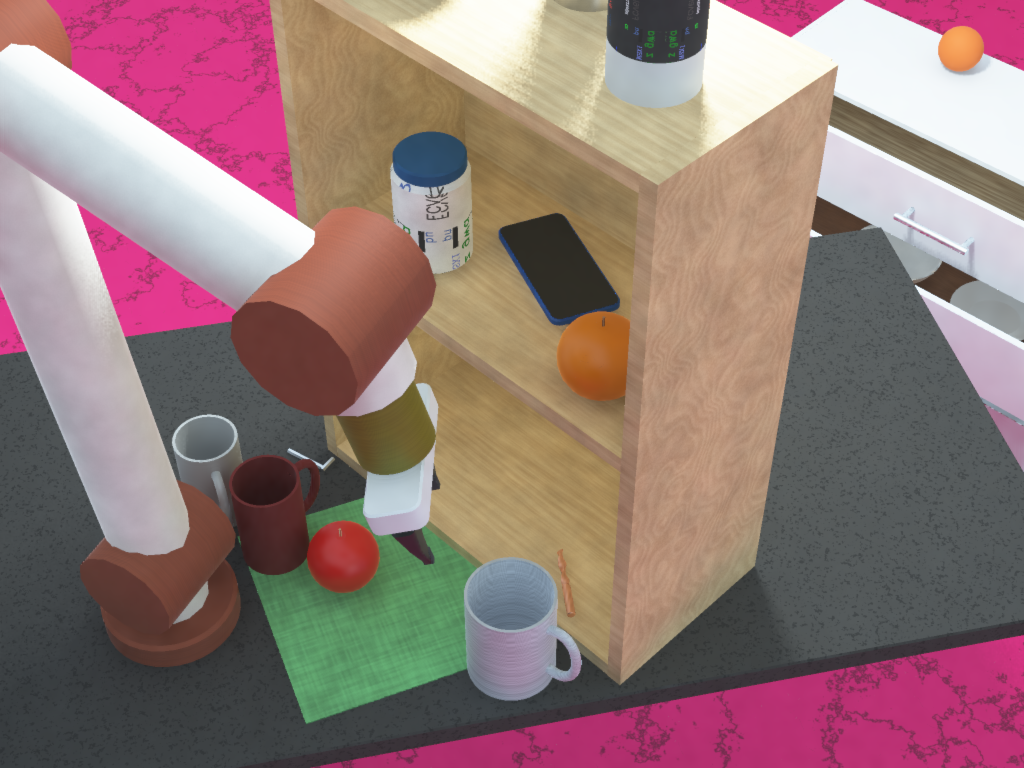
A straight line from the phone at 558,268 to the mug at 278,524 would be 0.4 meters long.
Measured in 3D, the distance from the point at 278,711 to the point at 233,227 is 0.6 meters.
In this photo, of the point at 278,711 and the point at 233,227, the one closer to the camera is the point at 233,227.
In this image, the depth of the phone at 558,268 is roughly 1.5 meters.
Comparing the point at 351,174 and the point at 585,721, the smaller distance from the camera belongs to the point at 351,174.
